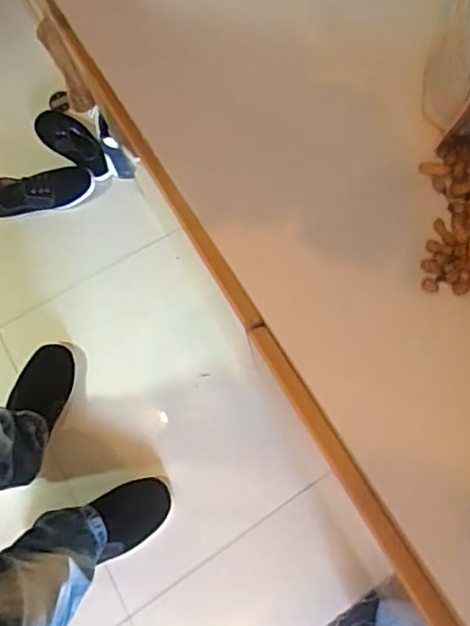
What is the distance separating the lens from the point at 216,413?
1.184 meters

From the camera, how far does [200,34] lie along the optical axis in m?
0.434

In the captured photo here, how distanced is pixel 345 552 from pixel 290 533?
10.6 centimetres

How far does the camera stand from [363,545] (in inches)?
42.59

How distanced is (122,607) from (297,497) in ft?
1.150

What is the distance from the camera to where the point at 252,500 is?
3.686 feet

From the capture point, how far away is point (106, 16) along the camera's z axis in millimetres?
440

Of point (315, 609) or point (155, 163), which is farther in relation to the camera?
point (315, 609)

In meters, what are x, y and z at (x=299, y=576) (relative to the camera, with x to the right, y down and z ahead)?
(0.123, 0.472, 1.093)

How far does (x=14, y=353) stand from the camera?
50.04 inches

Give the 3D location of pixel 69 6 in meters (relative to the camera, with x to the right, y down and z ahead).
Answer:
(-0.136, -0.253, 0.443)

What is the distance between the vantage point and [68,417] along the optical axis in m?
1.150

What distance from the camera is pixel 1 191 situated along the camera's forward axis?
51.08 inches

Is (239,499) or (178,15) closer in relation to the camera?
(178,15)

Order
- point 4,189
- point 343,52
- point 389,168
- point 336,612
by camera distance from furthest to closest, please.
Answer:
point 4,189, point 336,612, point 343,52, point 389,168

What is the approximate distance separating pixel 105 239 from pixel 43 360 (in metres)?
0.298

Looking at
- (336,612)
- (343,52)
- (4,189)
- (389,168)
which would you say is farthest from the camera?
(4,189)

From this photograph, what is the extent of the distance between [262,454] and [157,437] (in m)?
0.211

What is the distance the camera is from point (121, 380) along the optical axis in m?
1.217

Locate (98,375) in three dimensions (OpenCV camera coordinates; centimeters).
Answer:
(-27.6, 12.0, 122.4)

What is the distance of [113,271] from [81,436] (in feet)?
1.129

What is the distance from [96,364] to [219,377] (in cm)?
25.8

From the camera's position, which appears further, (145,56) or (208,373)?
(208,373)
